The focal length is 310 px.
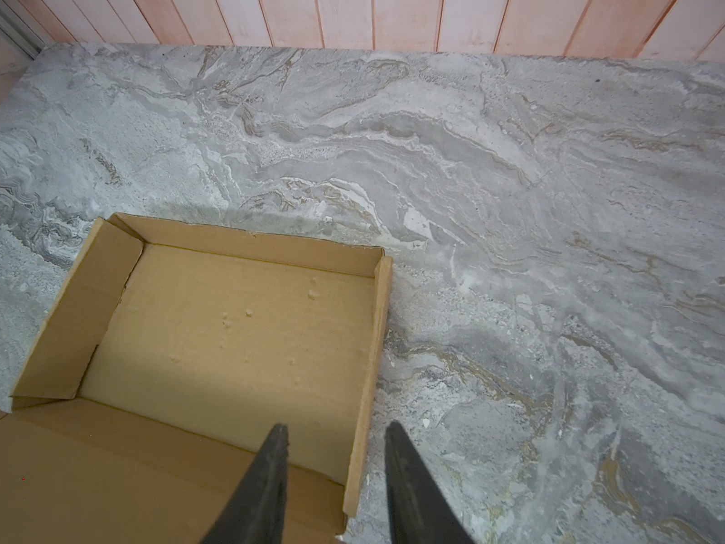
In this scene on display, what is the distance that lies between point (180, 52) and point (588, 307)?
1.915ft

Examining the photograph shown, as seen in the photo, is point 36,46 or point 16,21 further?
point 36,46

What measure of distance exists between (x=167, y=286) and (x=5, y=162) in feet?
1.202

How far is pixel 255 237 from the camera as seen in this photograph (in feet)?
0.861

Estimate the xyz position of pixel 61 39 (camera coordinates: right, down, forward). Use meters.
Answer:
(-0.531, -0.385, 0.482)

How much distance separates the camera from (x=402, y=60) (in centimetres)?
37.0

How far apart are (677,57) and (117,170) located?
2.073ft

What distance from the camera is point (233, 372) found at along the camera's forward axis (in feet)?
0.867

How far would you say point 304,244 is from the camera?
0.848ft

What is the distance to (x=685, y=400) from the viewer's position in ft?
0.771

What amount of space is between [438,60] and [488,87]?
7.0cm

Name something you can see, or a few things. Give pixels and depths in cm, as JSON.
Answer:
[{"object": "side wall", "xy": [371, 358], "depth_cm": 21.0}]

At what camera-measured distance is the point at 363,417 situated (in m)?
0.197

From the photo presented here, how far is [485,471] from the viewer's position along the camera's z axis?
229 millimetres

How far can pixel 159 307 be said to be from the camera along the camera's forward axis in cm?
29.1

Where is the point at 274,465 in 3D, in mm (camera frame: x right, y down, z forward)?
(-22, 45, 75)

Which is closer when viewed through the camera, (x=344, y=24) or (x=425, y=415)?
(x=425, y=415)

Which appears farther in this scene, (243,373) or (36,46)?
(36,46)
